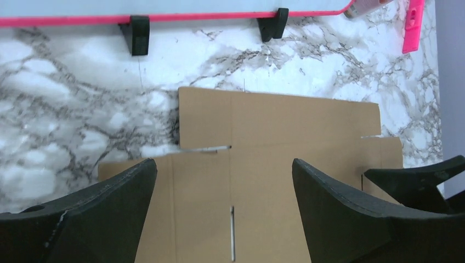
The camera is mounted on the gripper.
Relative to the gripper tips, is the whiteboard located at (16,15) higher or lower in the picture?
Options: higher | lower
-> higher
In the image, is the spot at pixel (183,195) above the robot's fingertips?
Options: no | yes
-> no
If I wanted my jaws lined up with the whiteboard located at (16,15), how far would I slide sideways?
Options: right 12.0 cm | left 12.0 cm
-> left 12.0 cm
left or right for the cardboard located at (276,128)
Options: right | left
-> right
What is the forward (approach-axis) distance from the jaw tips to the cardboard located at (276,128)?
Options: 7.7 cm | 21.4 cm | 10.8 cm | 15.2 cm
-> 10.8 cm
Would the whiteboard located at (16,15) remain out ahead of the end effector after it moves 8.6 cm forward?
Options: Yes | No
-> No
